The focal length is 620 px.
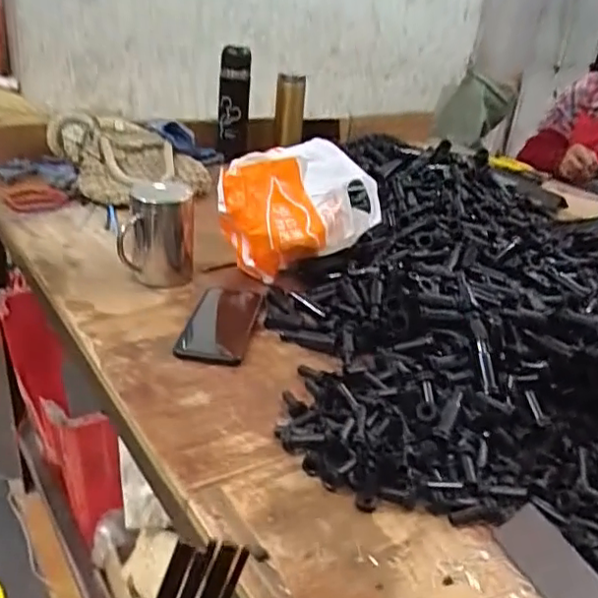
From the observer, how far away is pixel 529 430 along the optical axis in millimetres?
560

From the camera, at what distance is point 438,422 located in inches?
21.62

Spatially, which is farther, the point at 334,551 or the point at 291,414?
the point at 291,414

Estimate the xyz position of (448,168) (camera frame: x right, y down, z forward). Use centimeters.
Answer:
(26.5, -23.1, 110.6)

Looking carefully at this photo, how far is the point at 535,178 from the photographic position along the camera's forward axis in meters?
1.34

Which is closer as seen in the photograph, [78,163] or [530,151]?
[78,163]

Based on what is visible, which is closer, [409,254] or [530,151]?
[409,254]

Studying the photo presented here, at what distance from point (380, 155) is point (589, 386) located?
2.449ft

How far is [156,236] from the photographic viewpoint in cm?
82.3

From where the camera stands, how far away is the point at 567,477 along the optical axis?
515 millimetres

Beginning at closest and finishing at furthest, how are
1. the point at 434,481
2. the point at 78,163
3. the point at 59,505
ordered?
the point at 434,481, the point at 78,163, the point at 59,505

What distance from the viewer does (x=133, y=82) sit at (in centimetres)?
223.3

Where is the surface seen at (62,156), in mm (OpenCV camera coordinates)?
(-405, -244, 1067)

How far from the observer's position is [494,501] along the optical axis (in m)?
0.50

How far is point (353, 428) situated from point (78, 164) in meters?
0.74

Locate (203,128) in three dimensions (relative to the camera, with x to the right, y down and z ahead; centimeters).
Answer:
(-20.3, -36.1, 131.9)

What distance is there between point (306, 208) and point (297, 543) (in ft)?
1.49

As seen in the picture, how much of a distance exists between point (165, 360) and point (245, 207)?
8.59 inches

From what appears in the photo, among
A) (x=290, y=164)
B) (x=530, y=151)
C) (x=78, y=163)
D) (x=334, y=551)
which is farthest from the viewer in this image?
(x=530, y=151)

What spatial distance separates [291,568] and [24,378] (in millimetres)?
825

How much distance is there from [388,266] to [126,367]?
1.154 ft

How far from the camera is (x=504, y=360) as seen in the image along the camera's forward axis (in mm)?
628

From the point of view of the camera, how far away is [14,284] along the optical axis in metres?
1.23
